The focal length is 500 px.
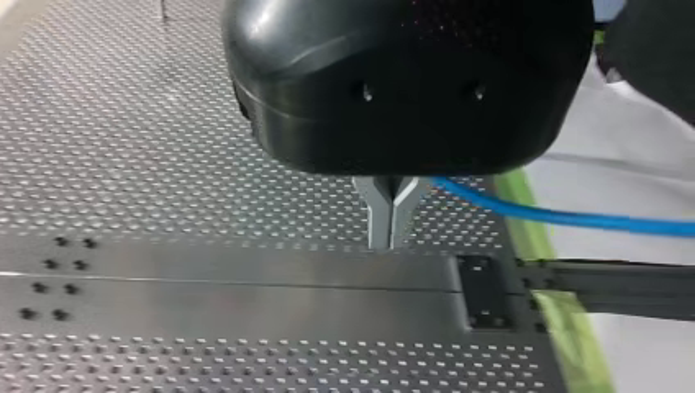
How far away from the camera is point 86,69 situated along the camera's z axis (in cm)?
76.7

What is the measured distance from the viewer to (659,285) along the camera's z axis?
0.62m

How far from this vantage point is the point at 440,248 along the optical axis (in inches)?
24.17

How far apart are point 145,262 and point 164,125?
24.1 centimetres

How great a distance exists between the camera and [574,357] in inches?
20.97

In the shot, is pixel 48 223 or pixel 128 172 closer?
pixel 48 223

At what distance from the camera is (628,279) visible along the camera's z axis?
62.0 cm

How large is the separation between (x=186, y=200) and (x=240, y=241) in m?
0.09

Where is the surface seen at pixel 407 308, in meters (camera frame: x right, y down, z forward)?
(0.060, 0.106, 0.547)

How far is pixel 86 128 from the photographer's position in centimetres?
67.7

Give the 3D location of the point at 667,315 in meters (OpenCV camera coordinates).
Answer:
(0.372, 0.122, 0.590)

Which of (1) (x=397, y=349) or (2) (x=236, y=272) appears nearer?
(1) (x=397, y=349)

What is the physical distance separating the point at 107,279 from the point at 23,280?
80 mm

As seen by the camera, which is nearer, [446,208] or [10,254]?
[10,254]

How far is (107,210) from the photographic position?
1.923ft

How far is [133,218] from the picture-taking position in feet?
1.91

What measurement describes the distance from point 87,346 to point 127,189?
0.21 meters

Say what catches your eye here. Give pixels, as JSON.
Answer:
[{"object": "blue cable", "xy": [574, 220]}]
